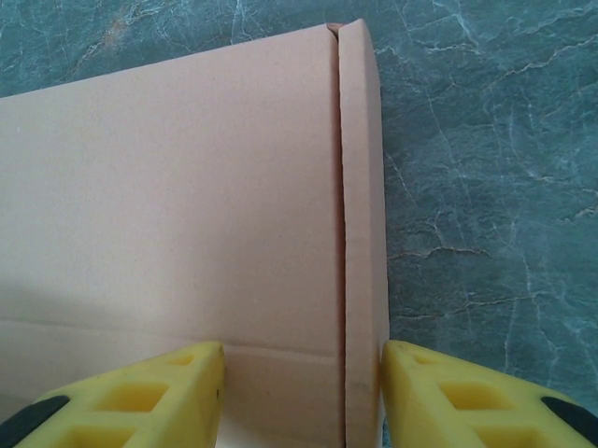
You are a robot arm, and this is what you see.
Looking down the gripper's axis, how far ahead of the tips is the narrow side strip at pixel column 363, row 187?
around 0.8 centimetres
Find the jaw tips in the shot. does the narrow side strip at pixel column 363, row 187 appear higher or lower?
higher
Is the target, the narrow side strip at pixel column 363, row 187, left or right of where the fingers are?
right
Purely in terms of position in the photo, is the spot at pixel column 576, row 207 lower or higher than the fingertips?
higher
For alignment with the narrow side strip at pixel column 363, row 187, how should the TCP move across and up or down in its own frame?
right: 1.3 centimetres / up: 4.4 centimetres
